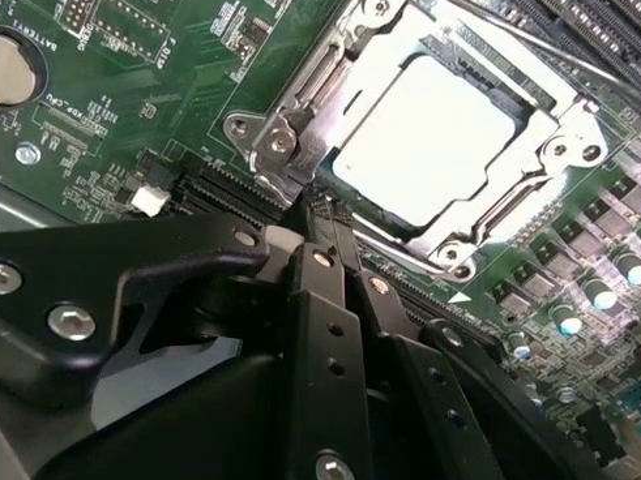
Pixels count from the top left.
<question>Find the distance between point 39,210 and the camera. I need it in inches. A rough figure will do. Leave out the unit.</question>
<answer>7</answer>
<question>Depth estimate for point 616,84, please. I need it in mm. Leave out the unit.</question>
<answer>154</answer>
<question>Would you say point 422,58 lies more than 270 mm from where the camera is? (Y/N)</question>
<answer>N.</answer>
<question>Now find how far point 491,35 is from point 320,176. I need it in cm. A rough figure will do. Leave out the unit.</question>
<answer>6</answer>
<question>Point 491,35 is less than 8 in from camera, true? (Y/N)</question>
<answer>Y.</answer>
